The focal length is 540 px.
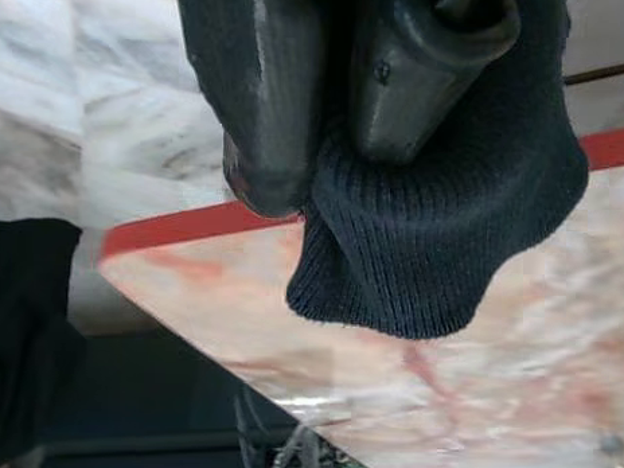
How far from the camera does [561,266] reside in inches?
10.66

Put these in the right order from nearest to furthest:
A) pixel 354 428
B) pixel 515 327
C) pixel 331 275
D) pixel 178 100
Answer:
pixel 331 275 → pixel 515 327 → pixel 354 428 → pixel 178 100

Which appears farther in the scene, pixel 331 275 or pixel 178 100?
pixel 178 100

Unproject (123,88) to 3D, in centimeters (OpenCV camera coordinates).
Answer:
(-38.3, -29.6, 108.7)

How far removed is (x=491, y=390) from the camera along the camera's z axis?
443 mm

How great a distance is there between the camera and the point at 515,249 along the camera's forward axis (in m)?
0.107

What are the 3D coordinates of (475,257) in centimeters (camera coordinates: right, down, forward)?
(2.7, 0.4, 8.8)

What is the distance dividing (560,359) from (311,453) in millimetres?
522

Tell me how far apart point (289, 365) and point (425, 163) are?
338mm

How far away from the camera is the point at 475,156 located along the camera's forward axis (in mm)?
76

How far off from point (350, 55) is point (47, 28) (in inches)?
42.56

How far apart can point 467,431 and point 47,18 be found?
949 millimetres

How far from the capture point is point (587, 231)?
244 millimetres

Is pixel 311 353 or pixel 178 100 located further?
pixel 178 100

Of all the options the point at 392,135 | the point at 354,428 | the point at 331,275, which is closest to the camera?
the point at 392,135

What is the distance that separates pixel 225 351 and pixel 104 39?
827 mm

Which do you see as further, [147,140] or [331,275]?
[147,140]

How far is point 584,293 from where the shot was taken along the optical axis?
29.6 cm

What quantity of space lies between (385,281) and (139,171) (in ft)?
4.307

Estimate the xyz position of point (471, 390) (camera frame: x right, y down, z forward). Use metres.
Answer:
(0.132, 0.131, 0.443)

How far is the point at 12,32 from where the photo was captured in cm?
97.4

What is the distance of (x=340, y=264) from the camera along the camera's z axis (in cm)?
9.6

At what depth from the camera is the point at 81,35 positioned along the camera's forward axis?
3.215ft
